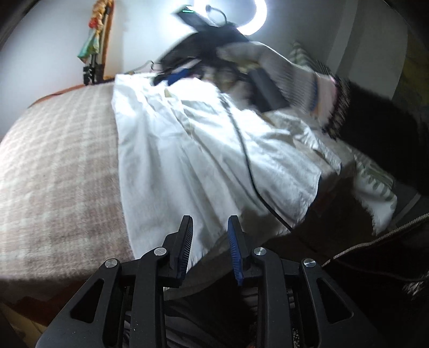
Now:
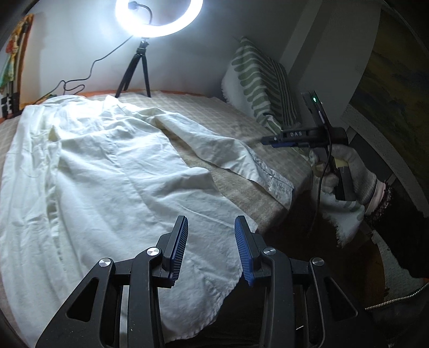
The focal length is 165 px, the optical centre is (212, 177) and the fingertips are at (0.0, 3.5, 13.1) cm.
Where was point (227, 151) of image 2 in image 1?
[296, 127]
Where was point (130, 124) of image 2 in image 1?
[226, 99]
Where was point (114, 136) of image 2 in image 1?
[219, 103]
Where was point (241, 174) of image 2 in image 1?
[306, 144]
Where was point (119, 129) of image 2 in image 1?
[220, 100]
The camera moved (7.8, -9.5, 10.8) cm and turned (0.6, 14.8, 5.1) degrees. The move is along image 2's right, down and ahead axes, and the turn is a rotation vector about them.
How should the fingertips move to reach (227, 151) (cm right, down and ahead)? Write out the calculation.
Match in image 1: (296, 127)
Lens distortion: too large to triangulate
Estimated depth ≈ 32.8 cm
Right of the camera = (x − centre x) × depth ÷ focal length = (227 − 212) × 32.8 ÷ 165 = 3.0 cm
Down from the camera = (y − centre y) × depth ÷ focal length = (151 − 177) × 32.8 ÷ 165 = -5.2 cm
Offset = (right, down, depth) − fingertips = (3.0, -5.2, 32.8) − (0.0, 3.5, 13.1) = (3.0, -8.7, 19.7) cm
If I closed now, would that point be between the fingertips? no
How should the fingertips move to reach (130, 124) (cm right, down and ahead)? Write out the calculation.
Match in image 1: (226, 99)
Lens distortion: too large to triangulate
Estimated depth ≈ 29.1 cm
Right of the camera ≈ -16.3 cm
Down from the camera ≈ -10.7 cm
Offset = (right, down, depth) − fingertips = (-16.3, -10.7, 29.1) − (0.0, 3.5, 13.1) = (-16.3, -14.2, 16.0) cm
If I closed now, would that point be between the fingertips? no
